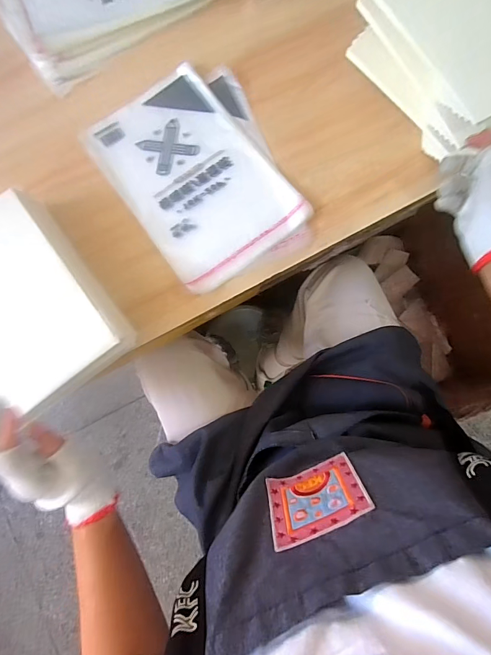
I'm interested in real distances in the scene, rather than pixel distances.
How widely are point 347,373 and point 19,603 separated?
1.41m

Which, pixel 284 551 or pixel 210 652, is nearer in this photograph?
pixel 210 652

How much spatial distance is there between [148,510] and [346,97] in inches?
51.43

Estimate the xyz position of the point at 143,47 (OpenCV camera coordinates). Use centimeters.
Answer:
(-15.9, -43.7, 55.1)

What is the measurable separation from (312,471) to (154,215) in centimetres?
40.1

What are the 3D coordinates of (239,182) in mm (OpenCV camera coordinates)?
(-9, -214, 523)

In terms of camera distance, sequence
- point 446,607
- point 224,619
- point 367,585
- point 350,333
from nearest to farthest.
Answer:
point 446,607, point 367,585, point 224,619, point 350,333

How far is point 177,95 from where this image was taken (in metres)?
0.54

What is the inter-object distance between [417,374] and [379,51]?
45.8cm

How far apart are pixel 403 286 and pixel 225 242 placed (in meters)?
0.89

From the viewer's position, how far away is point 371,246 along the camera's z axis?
1173 mm

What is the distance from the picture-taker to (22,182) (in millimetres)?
546

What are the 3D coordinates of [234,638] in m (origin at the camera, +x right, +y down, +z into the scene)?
(-0.007, 0.189, 0.215)

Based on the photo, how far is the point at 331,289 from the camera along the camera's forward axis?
2.076 ft

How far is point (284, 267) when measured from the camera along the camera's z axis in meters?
0.51

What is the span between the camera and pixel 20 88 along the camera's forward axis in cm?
59.2

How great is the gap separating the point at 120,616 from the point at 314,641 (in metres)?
0.26

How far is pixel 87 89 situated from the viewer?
0.56 m

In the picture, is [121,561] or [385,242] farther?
[385,242]

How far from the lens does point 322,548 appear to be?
0.25 meters

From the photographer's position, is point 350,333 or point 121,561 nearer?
point 121,561

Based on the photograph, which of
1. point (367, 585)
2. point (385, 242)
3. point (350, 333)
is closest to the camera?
point (367, 585)

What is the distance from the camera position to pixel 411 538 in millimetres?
220
